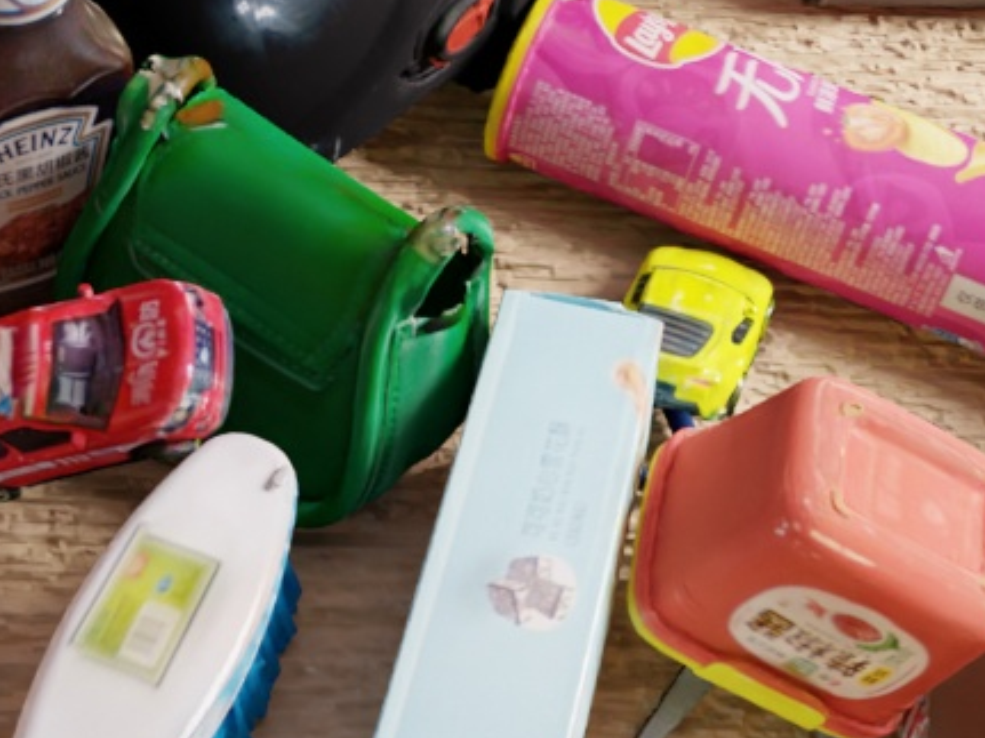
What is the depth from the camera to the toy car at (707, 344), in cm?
69.3
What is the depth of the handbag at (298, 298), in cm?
64.4
